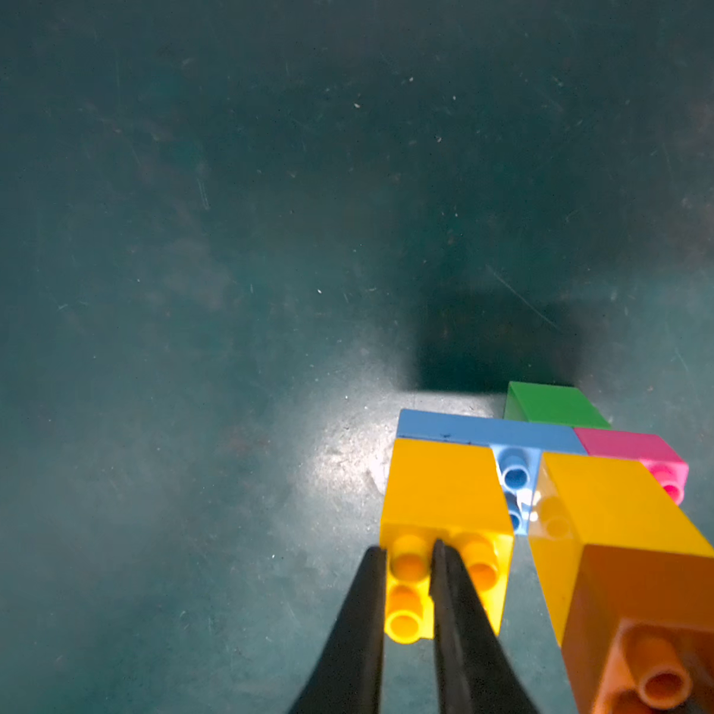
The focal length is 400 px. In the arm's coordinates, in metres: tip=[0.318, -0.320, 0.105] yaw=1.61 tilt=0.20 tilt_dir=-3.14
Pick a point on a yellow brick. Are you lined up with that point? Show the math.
Yellow brick: at (443, 487)
Spot straight below the gripper: (412, 575)
Gap right in the image ≈ 0.008 m
Gap up in the image ≈ 0.015 m
Image right, in the arm's axes = (cos(yaw), sin(yaw)) = (cos(1.61), sin(1.61)) = (-0.039, 0.999)
Image up, in the arm's axes = (-sin(yaw), cos(yaw)) = (-0.999, -0.039)
Move = gap right × image right + gap up × image up = 0.008 × (-0.039, 0.999) + 0.015 × (-0.999, -0.039) = (-0.015, 0.007) m
New position = tip + move = (0.318, -0.320) + (-0.015, 0.007) = (0.303, -0.313) m
Length of the move = √((-0.015)² + 0.007²) = 0.017 m
Lined up (within 0.02 m)? 0.017 < 0.02, so yes
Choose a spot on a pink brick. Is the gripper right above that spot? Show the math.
Pink brick: at (610, 444)
Spot straight below the gripper: (412, 575)
Gap right in the image ≈ 0.064 m
Gap up in the image ≈ 0.013 m
Image right, in the arm's axes = (cos(yaw), sin(yaw)) = (cos(1.61), sin(1.61)) = (-0.039, 0.999)
Image up, in the arm's axes = (-sin(yaw), cos(yaw)) = (-0.999, -0.039)
Move = gap right × image right + gap up × image up = 0.064 × (-0.039, 0.999) + 0.013 × (-0.999, -0.039) = (-0.015, 0.063) m
New position = tip + move = (0.318, -0.320) + (-0.015, 0.063) = (0.303, -0.257) m
Length of the move = √((-0.015)² + 0.063²) = 0.065 m
Lined up (within 0.02 m)? 0.065 ≥ 0.02, so no
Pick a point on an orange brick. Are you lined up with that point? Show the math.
Orange brick: at (669, 633)
Spot straight below the gripper: (412, 575)
Gap right in the image ≈ 0.046 m
Gap up in the image ≈ 0.007 m (as if seen from straight overhead; perspective puts the point's pixel below the landing spot)
Image right, in the arm's axes = (cos(yaw), sin(yaw)) = (cos(1.61), sin(1.61)) = (-0.039, 0.999)
Image up, in the arm's axes = (-sin(yaw), cos(yaw)) = (-0.999, -0.039)
Move = gap right × image right + gap up × image up = 0.046 × (-0.039, 0.999) + 0.007 × (-0.999, -0.039) = (-0.009, 0.046) m
New position = tip + move = (0.318, -0.320) + (-0.009, 0.046) = (0.309, -0.274) m
Length of the move = √((-0.009)² + 0.046²) = 0.047 m
Lined up (within 0.02 m)? 0.047 ≥ 0.02, so no
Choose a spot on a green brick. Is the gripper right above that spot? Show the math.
Green brick: at (534, 403)
Spot straight below the gripper: (412, 575)
Gap right in the image ≈ 0.048 m
Gap up in the image ≈ 0.014 m
Image right, in the arm's axes = (cos(yaw), sin(yaw)) = (cos(1.61), sin(1.61)) = (-0.039, 0.999)
Image up, in the arm's axes = (-sin(yaw), cos(yaw)) = (-0.999, -0.039)
Move = gap right × image right + gap up × image up = 0.048 × (-0.039, 0.999) + 0.014 × (-0.999, -0.039) = (-0.016, 0.047) m
New position = tip + move = (0.318, -0.320) + (-0.016, 0.047) = (0.302, -0.273) m
Length of the move = √((-0.016)² + 0.047²) = 0.050 m
Lined up (within 0.02 m)? 0.050 ≥ 0.02, so no
